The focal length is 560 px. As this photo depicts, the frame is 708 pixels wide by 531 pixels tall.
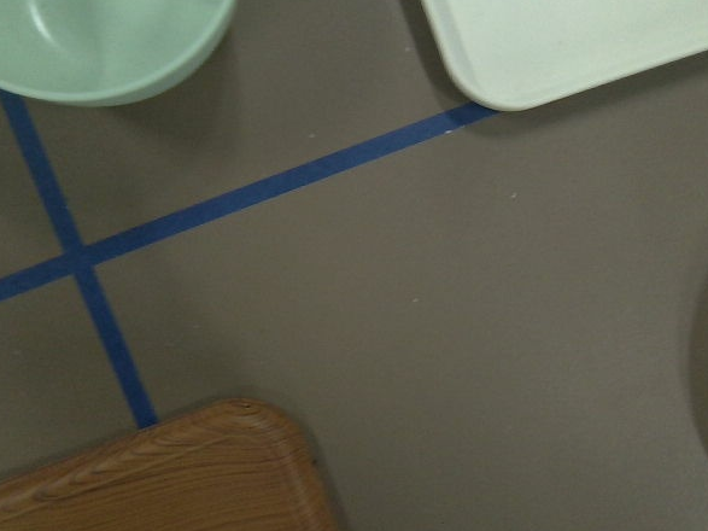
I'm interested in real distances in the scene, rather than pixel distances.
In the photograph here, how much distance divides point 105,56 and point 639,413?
312 millimetres

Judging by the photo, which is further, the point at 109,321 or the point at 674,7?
the point at 674,7

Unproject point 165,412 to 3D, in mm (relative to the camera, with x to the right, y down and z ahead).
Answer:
(-89, 70, 266)

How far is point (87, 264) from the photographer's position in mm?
265

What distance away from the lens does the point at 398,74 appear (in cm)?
27.6

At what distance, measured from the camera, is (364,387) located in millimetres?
273

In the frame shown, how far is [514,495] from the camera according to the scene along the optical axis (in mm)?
278

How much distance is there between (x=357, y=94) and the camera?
0.901 feet

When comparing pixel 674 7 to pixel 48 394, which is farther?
pixel 674 7

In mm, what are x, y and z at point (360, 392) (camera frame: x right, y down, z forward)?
(3, 62, 273)

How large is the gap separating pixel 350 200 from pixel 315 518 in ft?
0.493

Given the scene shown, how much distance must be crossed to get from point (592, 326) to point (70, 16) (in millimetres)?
291

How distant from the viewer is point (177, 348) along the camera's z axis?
267 millimetres

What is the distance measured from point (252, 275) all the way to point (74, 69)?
0.123 meters

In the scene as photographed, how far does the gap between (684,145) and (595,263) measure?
7.8 centimetres

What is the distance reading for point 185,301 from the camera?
0.267 metres

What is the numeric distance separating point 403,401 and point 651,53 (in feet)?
0.706

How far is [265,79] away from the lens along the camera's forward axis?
0.891ft

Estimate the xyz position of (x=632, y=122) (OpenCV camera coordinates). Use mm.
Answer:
(142, -73, 285)

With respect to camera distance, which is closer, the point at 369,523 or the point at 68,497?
the point at 68,497

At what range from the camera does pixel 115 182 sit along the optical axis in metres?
0.266
